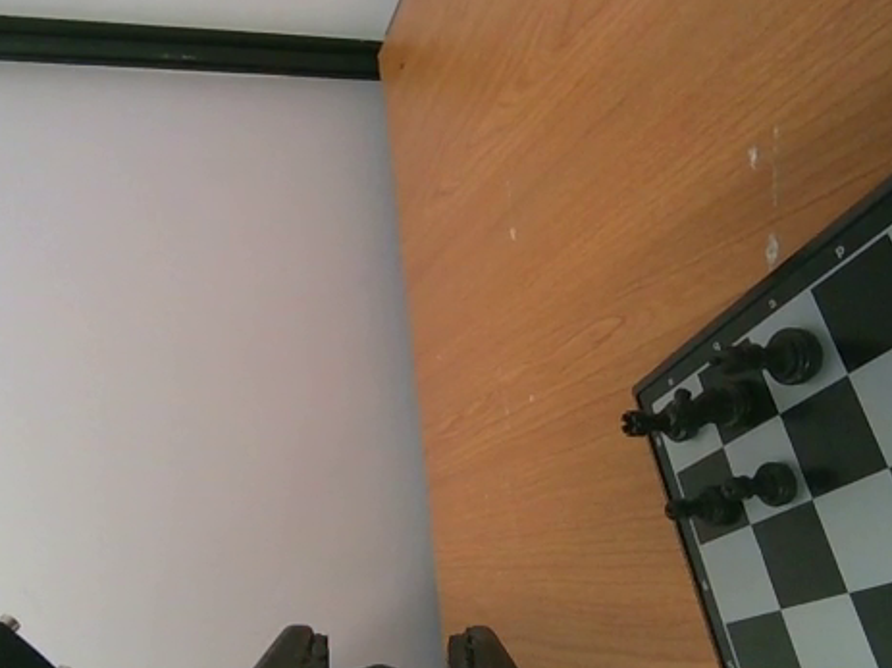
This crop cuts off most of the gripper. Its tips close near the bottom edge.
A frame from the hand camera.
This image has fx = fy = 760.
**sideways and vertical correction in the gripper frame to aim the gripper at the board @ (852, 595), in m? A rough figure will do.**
0.15 m to the right, 0.09 m down

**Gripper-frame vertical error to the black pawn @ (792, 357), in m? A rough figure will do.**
0.03 m down

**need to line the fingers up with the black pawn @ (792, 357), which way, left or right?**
Right

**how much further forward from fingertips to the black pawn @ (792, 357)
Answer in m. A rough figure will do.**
About 0.16 m

